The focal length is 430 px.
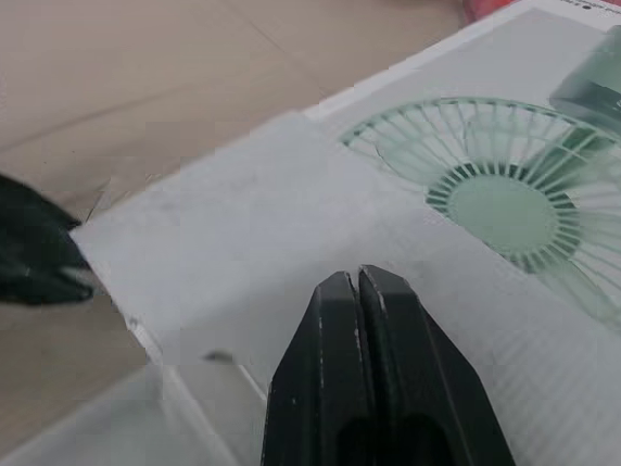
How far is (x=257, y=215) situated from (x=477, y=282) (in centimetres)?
6.1

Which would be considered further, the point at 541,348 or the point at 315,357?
the point at 541,348

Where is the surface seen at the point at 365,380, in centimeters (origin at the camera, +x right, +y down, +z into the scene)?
(0.8, 2.2, 6.3)

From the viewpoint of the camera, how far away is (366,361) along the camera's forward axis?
0.068 meters

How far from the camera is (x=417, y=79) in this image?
0.159m

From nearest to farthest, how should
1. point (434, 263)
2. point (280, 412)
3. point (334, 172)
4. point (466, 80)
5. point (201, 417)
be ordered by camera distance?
point (280, 412), point (201, 417), point (434, 263), point (334, 172), point (466, 80)

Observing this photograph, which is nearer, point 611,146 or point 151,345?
point 151,345

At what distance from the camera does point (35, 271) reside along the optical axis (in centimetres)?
13.1

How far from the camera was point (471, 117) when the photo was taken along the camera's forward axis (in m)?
0.144

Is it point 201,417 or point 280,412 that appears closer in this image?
point 280,412

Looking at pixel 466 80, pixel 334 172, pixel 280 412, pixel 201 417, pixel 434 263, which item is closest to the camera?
pixel 280 412

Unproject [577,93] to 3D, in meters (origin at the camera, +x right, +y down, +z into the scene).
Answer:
(0.093, -0.049, 0.146)

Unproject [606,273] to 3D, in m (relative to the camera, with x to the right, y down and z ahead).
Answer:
(0.077, 0.010, 0.107)

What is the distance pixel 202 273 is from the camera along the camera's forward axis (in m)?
0.108

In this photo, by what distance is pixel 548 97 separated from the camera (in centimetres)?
14.6

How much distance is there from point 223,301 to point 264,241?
2.0 centimetres

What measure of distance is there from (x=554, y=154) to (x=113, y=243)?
135mm

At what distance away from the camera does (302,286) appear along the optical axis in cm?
10.4

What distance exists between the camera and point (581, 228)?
118mm

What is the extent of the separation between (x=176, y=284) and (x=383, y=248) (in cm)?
5.3

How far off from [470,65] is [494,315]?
0.355 feet

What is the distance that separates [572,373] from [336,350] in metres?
0.053

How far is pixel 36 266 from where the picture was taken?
0.131m
